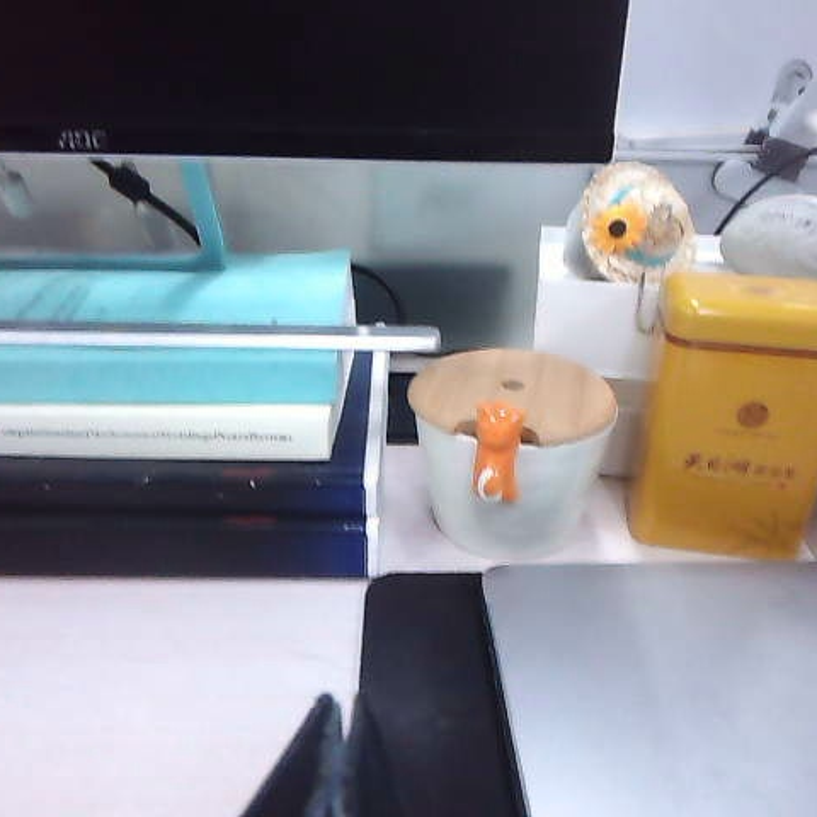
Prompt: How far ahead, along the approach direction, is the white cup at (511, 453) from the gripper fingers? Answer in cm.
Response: Close to 21.6 centimeters.

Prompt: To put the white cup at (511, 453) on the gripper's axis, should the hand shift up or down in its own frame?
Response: It's down.

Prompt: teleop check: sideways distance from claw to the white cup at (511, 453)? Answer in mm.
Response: Maybe 43 millimeters to the right.

